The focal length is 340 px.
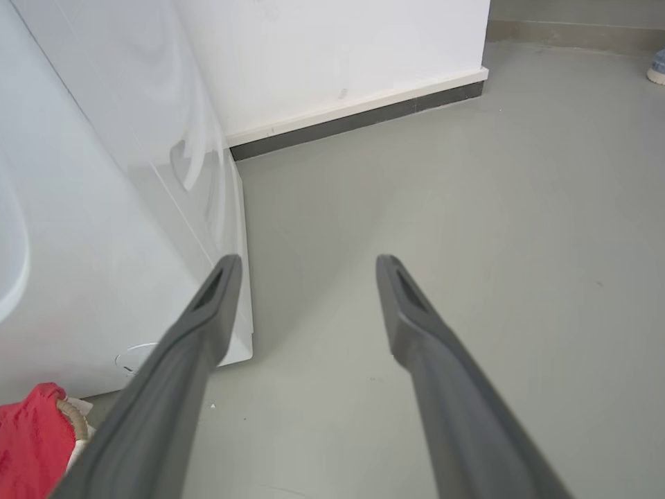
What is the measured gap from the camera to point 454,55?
0.832 meters

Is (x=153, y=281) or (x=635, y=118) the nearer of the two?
(x=153, y=281)

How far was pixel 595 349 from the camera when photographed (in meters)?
0.470

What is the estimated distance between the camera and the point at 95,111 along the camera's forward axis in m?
0.222

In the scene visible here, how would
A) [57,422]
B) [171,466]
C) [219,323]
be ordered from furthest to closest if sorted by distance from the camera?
[57,422], [219,323], [171,466]

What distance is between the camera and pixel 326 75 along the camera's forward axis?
0.806m

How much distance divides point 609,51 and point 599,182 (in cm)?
64.4

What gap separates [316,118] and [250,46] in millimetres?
224

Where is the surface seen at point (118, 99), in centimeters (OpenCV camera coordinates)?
(-17.5, -12.3, 26.3)

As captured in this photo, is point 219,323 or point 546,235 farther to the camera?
point 546,235

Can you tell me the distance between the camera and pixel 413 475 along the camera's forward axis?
407mm

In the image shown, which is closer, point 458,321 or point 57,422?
point 57,422

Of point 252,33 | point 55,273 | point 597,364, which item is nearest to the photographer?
point 55,273

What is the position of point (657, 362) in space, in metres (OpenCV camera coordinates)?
(0.405, 0.140, 0.448)

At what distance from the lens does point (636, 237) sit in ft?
1.884

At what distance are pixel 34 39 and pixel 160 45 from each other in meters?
0.299

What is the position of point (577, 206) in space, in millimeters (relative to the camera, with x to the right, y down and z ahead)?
(429, -77, 634)

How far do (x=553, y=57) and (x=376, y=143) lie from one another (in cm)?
61.3

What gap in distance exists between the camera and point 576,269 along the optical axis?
55.1 centimetres

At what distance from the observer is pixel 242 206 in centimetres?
77.7

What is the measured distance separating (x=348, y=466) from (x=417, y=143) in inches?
27.00

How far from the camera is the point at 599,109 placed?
2.676 ft

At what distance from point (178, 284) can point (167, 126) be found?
0.183 m
